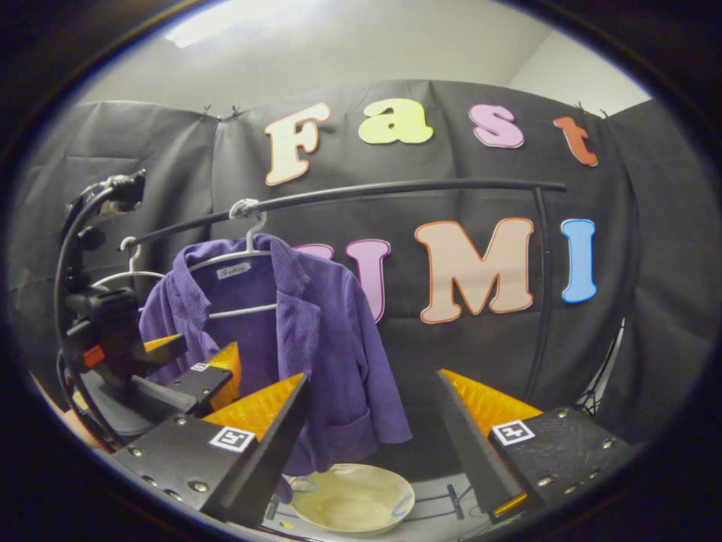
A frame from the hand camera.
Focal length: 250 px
the surface at x=458, y=114 distance to camera (cm):
62
the surface at x=535, y=136 ↔ the surface at x=532, y=400 distance (cm):
106
the surface at x=532, y=400 distance from viewpoint (cm):
55
the surface at x=383, y=308 camera depth (cm):
66
sensor-to-surface at x=535, y=136 distance (cm):
56
camera range to the surface at x=552, y=308 (cm):
55
